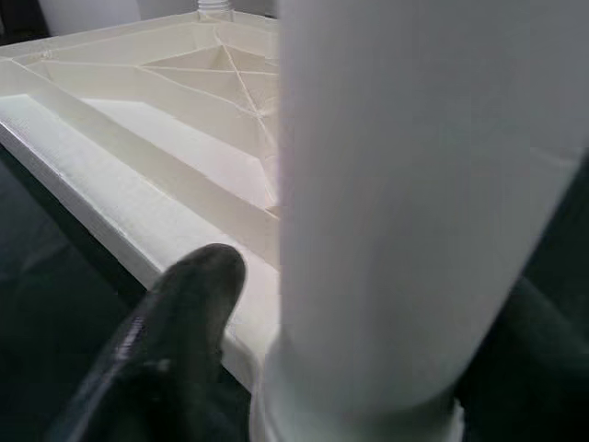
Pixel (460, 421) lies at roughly 7 cm from the camera.
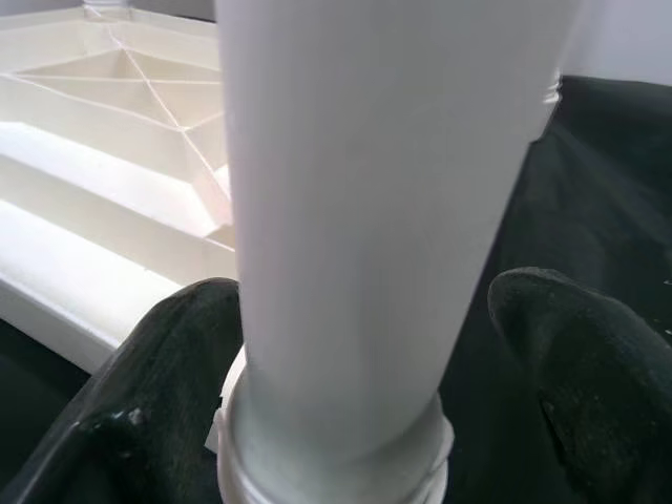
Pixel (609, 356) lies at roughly 6 cm from the camera.
